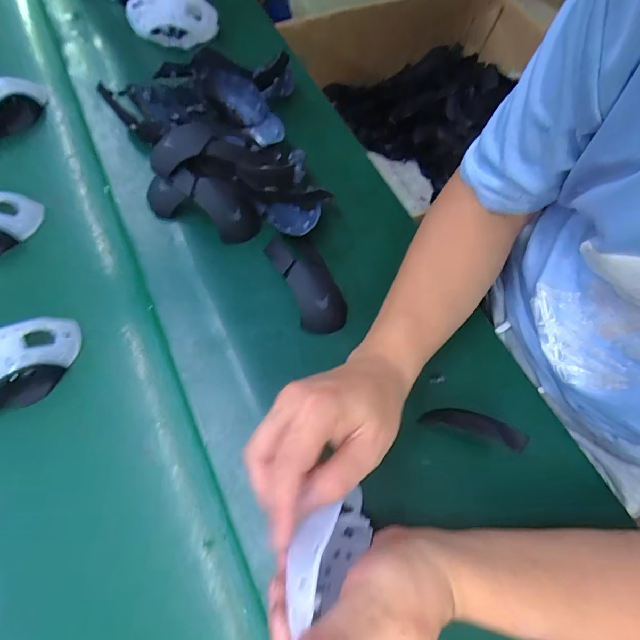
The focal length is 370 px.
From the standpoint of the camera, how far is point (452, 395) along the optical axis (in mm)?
353

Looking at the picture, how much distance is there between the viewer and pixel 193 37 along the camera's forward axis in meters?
0.565

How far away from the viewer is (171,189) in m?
0.392

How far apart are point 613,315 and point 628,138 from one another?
0.511 ft

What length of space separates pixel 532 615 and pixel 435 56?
2.730 ft

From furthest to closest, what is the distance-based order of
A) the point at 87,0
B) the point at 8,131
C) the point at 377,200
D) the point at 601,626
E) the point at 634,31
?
the point at 87,0
the point at 8,131
the point at 377,200
the point at 601,626
the point at 634,31

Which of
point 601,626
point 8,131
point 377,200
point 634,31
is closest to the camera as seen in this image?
point 634,31

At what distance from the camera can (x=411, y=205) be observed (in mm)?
696

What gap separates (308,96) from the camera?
0.528 metres

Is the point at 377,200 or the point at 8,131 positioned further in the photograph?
the point at 8,131

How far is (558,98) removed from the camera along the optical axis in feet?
0.806

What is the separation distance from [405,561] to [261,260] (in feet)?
0.952

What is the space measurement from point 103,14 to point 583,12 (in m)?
0.760

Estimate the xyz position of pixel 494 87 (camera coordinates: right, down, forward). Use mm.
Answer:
(331, -441, 710)

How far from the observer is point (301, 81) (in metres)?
0.521

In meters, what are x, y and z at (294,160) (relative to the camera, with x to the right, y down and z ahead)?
(-0.028, -0.177, 0.413)

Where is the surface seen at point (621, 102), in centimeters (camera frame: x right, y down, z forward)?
(17.4, -12.6, 21.6)

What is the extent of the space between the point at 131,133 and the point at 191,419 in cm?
35.9

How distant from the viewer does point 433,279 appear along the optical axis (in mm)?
339

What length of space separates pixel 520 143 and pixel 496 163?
0.031 meters

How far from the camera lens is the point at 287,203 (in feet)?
1.355

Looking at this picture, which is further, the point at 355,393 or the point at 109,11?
the point at 109,11
